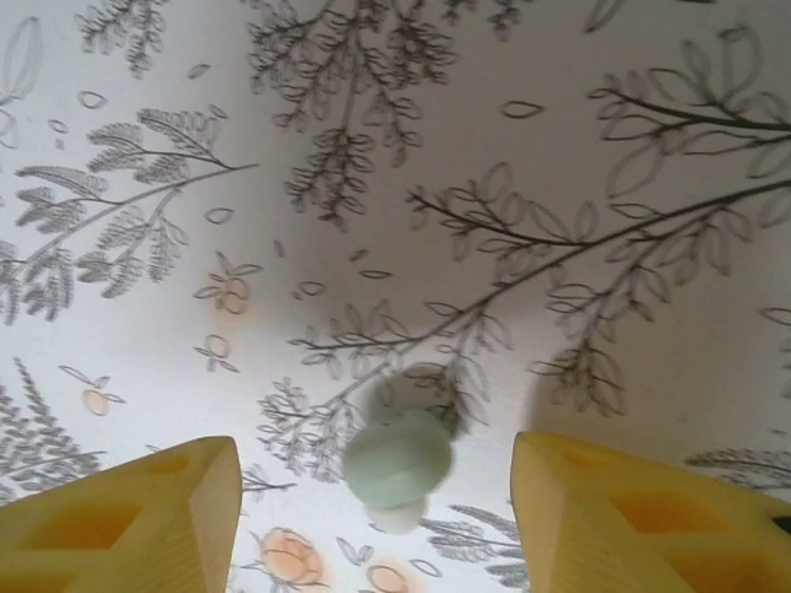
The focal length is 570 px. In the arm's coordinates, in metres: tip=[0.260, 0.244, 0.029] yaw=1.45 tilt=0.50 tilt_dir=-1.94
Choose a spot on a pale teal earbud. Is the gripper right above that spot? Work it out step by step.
Pale teal earbud: pixel (399, 458)
Where the gripper would land: (403, 424)
Gap right in the picture ≈ 0.001 m
Gap up in the picture ≈ -0.006 m
Picture right, in the arm's axes = (cos(yaw), sin(yaw)) = (cos(1.45), sin(1.45)) = (0.121, 0.993)
Picture up, in the arm's axes = (-sin(yaw), cos(yaw)) = (-0.993, 0.121)
Move = gap right × picture right + gap up × picture up = 0.001 × (0.121, 0.993) + (-0.006) × (-0.993, 0.121) = (0.006, 0.000) m
New position = tip + move = (0.260, 0.244) + (0.006, 0.000) = (0.266, 0.244) m
Length of the move = √(0.006² + 0.000²) = 0.006 m
Lined up (within 0.02 m)? 0.006 < 0.02, so yes
